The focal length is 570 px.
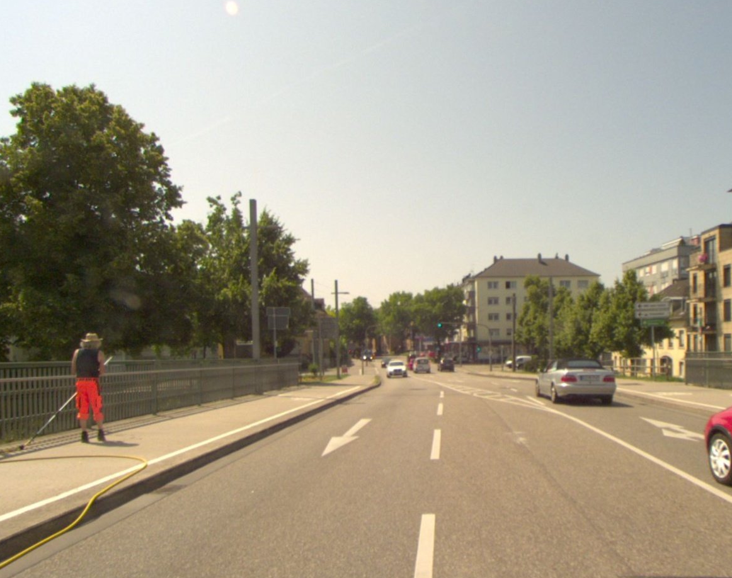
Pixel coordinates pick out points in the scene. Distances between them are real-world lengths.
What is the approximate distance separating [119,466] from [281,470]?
225 cm

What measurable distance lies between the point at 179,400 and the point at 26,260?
61.1ft

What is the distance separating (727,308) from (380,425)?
4103 cm

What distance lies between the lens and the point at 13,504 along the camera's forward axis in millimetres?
6261

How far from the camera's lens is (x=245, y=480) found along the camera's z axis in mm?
7637

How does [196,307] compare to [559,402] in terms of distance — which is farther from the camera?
[196,307]

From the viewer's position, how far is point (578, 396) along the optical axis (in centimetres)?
1452

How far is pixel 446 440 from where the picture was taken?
34.4 feet

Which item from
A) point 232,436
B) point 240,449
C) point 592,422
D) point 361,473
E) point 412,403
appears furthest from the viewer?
point 412,403

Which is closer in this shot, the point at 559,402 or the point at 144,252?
the point at 559,402

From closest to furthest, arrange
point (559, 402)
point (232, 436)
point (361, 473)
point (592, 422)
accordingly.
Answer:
point (361, 473) → point (232, 436) → point (592, 422) → point (559, 402)

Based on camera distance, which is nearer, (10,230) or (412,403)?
(412,403)

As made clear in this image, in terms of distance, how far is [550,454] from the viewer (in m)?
8.60

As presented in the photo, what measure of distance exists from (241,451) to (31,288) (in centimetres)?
2026

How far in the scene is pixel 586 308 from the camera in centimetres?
4346

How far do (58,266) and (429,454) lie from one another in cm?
2762

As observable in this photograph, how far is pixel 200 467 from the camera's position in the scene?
26.7ft

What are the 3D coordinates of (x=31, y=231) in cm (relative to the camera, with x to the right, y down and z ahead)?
(-1565, -254, 2917)

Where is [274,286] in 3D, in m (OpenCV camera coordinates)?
(-4.38, -0.02, 28.99)

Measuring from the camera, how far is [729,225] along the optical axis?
4421 centimetres

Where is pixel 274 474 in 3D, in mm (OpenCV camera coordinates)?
(-1251, 2617, 7939)

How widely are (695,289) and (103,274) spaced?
150 ft

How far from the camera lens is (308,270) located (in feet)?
107
